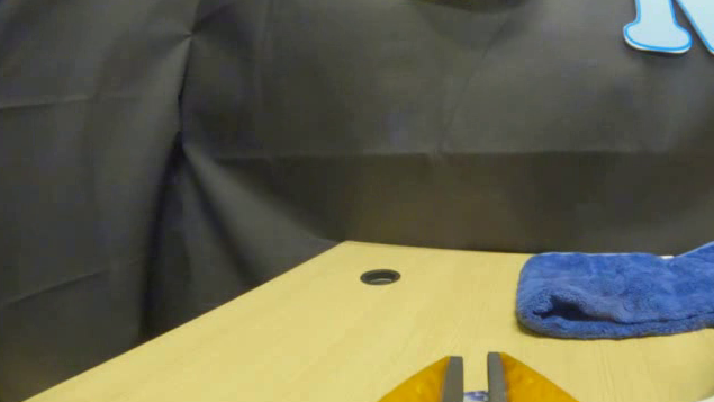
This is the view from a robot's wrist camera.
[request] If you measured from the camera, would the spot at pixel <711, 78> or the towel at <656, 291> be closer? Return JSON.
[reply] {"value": "towel at <656, 291>"}
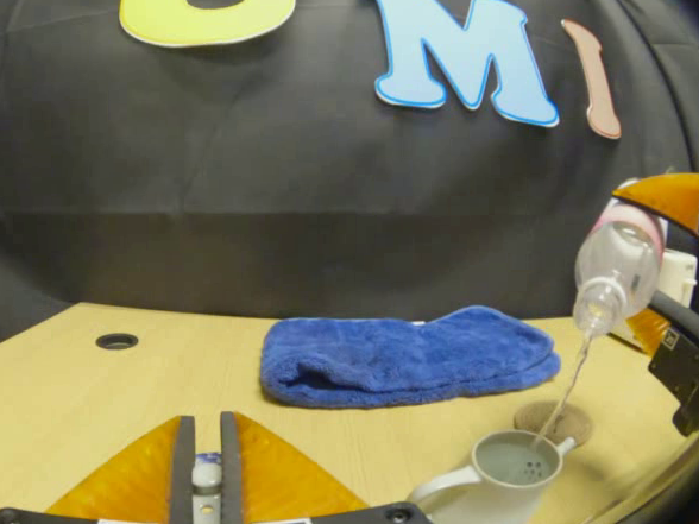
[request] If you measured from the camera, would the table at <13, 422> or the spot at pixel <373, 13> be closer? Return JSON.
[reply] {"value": "table at <13, 422>"}
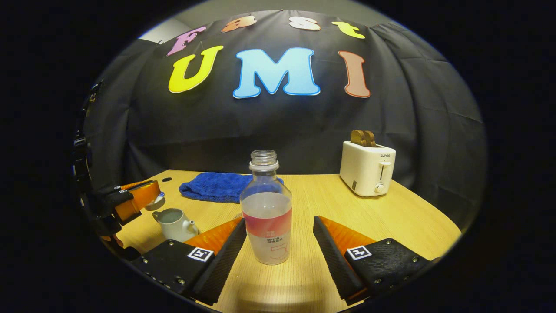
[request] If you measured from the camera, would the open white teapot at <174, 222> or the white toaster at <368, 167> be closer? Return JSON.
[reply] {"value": "open white teapot"}
